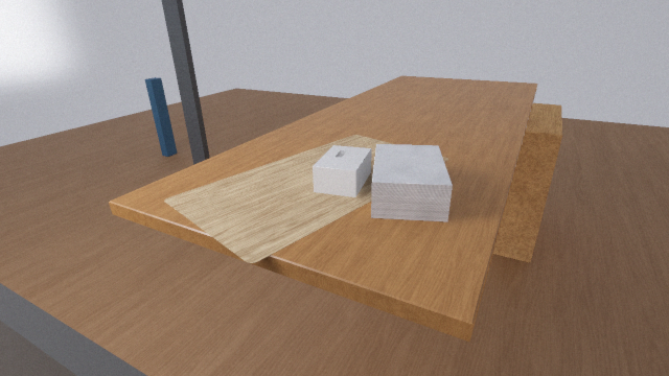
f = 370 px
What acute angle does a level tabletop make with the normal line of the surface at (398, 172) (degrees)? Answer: 90
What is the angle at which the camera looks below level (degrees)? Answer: 25
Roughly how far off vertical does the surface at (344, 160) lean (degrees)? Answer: 84
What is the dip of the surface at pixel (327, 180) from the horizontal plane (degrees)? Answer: 90
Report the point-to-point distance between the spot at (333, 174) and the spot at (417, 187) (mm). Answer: 162
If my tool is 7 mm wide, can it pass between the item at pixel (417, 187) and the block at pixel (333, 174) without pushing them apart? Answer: yes
